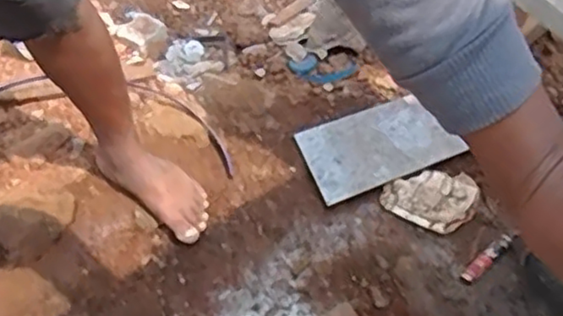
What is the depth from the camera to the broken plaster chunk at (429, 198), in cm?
118.0
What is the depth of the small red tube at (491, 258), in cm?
113.1
